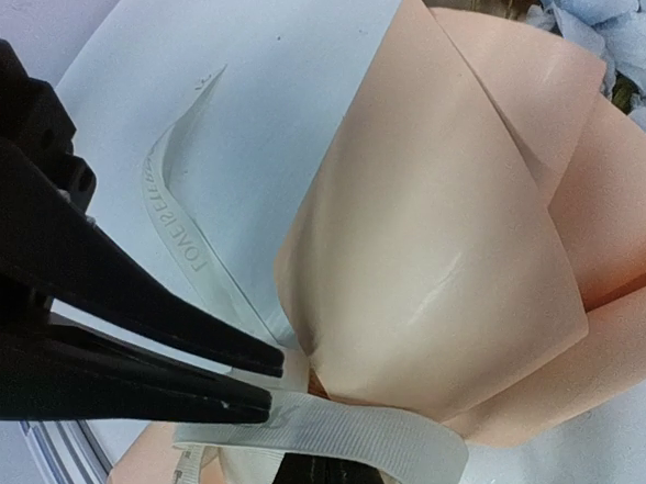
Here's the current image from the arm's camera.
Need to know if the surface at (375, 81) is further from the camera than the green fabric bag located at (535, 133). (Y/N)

green fabric bag not visible

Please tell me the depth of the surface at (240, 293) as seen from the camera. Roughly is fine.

21 centimeters

